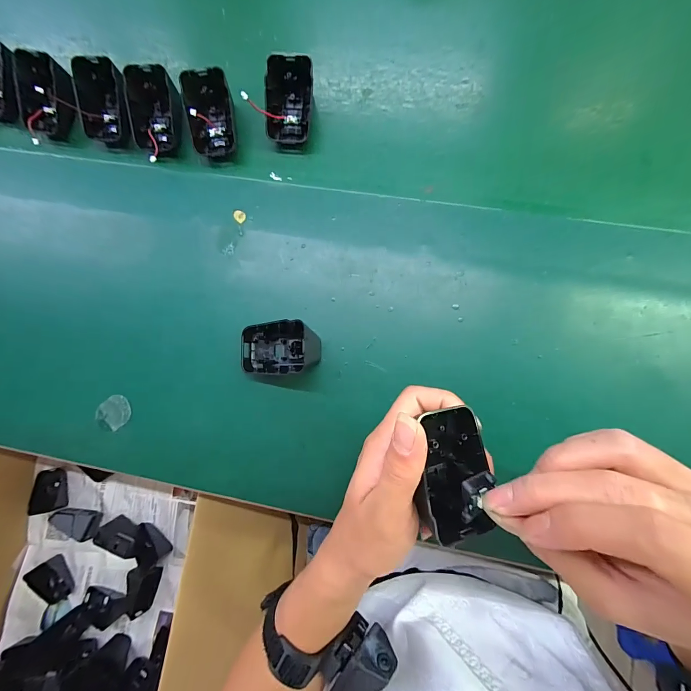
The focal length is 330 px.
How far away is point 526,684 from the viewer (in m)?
0.262

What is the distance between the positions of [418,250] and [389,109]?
0.148 m

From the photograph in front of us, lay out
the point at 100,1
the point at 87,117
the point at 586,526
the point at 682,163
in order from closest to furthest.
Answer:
1. the point at 586,526
2. the point at 87,117
3. the point at 682,163
4. the point at 100,1

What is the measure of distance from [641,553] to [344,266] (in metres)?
0.262

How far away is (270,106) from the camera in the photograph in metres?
0.317

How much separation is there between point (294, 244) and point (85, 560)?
0.672 meters

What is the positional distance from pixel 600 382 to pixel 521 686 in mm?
248

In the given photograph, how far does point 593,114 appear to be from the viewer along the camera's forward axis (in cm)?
93.4

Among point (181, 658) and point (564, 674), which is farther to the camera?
point (181, 658)

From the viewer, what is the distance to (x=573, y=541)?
13.0cm

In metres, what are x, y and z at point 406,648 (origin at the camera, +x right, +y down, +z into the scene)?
(0.053, 0.261, 0.288)

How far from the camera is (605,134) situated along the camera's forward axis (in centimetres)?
94.3

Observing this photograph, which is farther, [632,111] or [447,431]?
[632,111]

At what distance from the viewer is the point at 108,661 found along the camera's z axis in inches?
20.46

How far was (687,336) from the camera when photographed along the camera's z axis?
10.96 inches

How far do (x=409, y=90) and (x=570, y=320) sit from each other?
26.8cm

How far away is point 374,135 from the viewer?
1.070ft

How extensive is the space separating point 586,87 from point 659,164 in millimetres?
288

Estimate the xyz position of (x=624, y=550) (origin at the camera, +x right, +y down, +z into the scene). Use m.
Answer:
(0.101, 0.074, 0.121)

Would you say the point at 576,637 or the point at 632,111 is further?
the point at 632,111

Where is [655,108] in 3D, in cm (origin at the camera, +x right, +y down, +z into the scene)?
(78.2, -59.7, 84.2)

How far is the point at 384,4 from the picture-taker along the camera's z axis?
855mm

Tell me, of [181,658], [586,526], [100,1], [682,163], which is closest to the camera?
[586,526]
